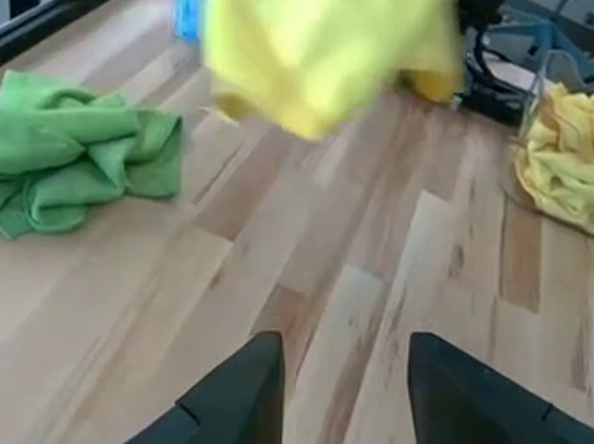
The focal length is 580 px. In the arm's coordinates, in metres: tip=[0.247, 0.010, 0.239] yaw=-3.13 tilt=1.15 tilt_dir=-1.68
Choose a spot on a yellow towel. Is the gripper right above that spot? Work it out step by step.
Yellow towel: at (329, 6)
Where the gripper would land: below the image
Gap right in the image ≈ 0.010 m
Gap up in the image ≈ 0.229 m
Image right, in the arm's axes = (cos(yaw), sin(yaw)) = (cos(-3.13), sin(-3.13)) = (-1.000, -0.012)
Image up, in the arm's axes = (-sin(yaw), cos(yaw)) = (0.012, -1.000)
Move = gap right * image right + gap up * image up = 0.010 * (-1.000, -0.012) + 0.229 * (0.012, -1.000) = (-0.007, -0.229) m
Target = tip + move = (0.247, 0.010) + (-0.007, -0.229) = (0.240, -0.219) m
Length of the move = sqrt((-0.007)^2 + (-0.229)^2) = 0.229 m
Lined up (within 0.02 m)? 0.229 >= 0.02, so no
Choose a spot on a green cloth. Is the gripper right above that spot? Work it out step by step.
Green cloth: at (56, 150)
Where the gripper would land: below the image
Gap right in the image ≈ -0.144 m
Gap up in the image ≈ 0.293 m
Image right, in the arm's axes = (cos(yaw), sin(yaw)) = (cos(-3.13), sin(-3.13)) = (-1.000, -0.012)
Image up, in the arm's axes = (-sin(yaw), cos(yaw)) = (0.012, -1.000)
Move = gap right * image right + gap up * image up = -0.144 * (-1.000, -0.012) + 0.293 * (0.012, -1.000) = (0.148, -0.291) m
Target = tip + move = (0.247, 0.010) + (0.148, -0.291) = (0.395, -0.281) m
Length of the move = sqrt(0.148^2 + (-0.291)^2) = 0.326 m
Lined up (within 0.02 m)? 0.326 >= 0.02, so no
